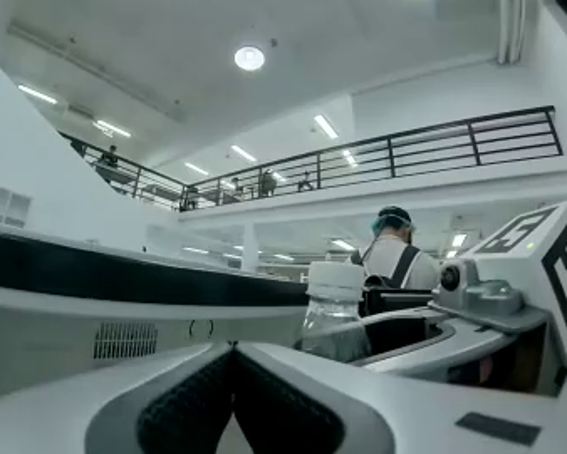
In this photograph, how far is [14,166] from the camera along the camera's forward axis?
2.025m

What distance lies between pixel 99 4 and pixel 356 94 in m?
5.303

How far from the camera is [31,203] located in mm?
2227

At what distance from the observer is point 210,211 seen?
18.037 ft

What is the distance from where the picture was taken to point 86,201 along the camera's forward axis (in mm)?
2979

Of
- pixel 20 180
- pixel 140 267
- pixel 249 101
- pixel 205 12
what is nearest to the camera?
pixel 140 267

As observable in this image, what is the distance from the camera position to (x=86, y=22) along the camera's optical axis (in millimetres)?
3169

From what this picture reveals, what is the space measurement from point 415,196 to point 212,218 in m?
4.005

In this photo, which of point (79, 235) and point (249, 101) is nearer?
point (79, 235)

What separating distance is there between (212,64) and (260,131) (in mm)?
2256

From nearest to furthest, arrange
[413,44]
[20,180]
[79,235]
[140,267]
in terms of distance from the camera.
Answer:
[140,267], [20,180], [79,235], [413,44]

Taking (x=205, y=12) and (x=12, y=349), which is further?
(x=205, y=12)

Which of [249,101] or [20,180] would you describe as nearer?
[20,180]

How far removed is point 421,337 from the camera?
169 millimetres

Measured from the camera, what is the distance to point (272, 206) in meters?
4.778

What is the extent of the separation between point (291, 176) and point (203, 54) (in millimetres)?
3223

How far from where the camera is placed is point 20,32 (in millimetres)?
2728

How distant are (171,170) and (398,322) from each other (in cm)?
853.5

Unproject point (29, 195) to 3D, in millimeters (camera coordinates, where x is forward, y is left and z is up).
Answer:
(2208, 3173, 397)

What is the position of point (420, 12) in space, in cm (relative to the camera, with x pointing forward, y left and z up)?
(364.2, -267.2, 380.0)

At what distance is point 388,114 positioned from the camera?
4.414 m

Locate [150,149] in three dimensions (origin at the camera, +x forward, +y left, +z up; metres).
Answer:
(7.248, 4.258, 2.543)

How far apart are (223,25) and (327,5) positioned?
1950 millimetres
